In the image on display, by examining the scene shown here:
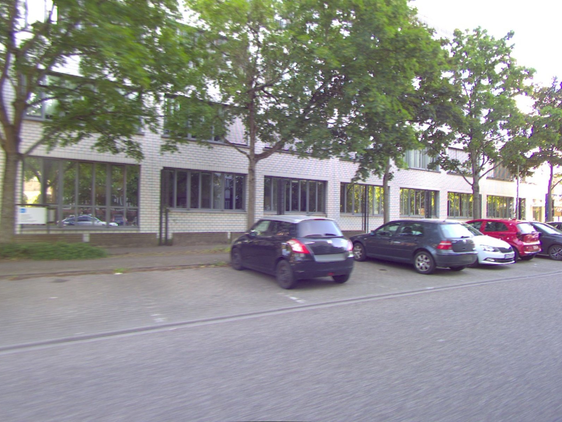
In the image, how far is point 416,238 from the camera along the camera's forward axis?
9.87 metres

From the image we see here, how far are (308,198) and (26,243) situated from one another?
1761 centimetres

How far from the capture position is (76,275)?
764 centimetres

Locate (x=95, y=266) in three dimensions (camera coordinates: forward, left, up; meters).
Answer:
(8.28, 4.52, -1.29)

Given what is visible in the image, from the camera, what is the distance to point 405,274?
9.12 meters

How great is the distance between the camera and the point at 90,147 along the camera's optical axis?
1520 centimetres

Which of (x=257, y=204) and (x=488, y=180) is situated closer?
(x=257, y=204)

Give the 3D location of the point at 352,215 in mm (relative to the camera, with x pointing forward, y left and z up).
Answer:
(23407, -4802, -308)

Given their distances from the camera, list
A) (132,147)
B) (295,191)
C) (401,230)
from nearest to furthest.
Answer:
(401,230), (132,147), (295,191)

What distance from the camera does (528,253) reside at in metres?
13.2

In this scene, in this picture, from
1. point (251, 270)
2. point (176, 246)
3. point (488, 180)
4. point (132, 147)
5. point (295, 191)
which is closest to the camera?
point (251, 270)

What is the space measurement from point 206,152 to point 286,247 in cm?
1211

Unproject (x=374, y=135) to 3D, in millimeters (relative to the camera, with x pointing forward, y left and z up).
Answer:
(10787, -2905, 2251)

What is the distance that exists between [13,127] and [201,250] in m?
6.25

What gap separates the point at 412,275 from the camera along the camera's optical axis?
9004 mm

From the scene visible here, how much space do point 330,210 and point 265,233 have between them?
14.8 m

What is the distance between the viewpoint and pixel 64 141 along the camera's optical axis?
12.9 m

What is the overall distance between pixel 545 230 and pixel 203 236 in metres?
13.8

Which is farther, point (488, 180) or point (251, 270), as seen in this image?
point (488, 180)

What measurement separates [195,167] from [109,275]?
35.5 feet

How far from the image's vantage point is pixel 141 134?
16.3 metres

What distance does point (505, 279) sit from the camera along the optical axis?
8.85 meters

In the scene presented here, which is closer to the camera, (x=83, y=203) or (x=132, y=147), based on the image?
(x=132, y=147)
